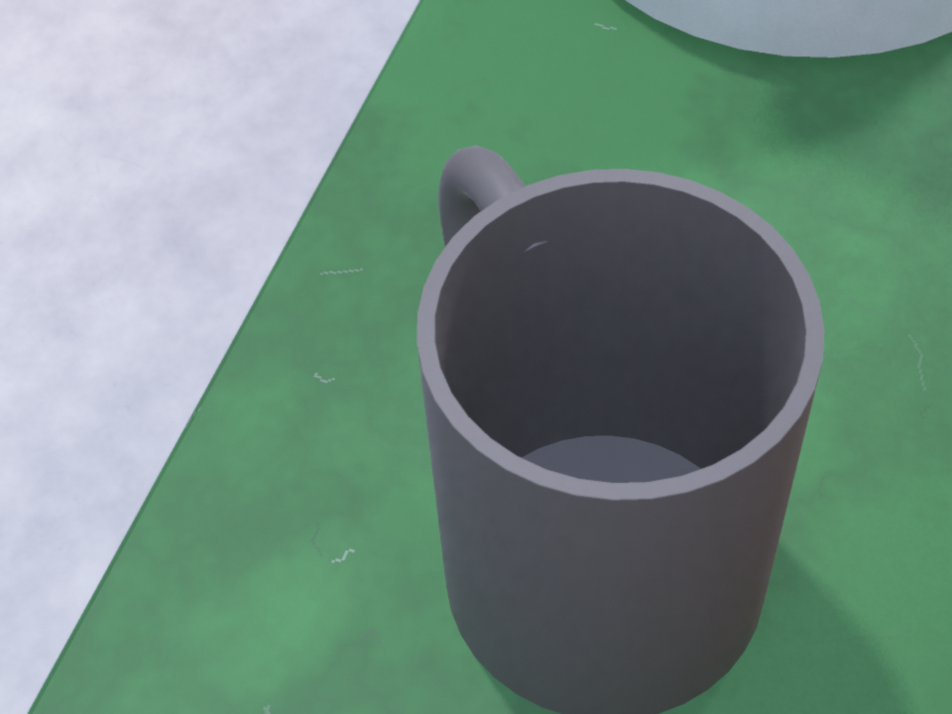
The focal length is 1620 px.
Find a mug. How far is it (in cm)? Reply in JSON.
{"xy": [611, 388], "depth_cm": 34.5}
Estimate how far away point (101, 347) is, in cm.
145.3
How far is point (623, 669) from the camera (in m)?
0.307
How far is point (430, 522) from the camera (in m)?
0.355
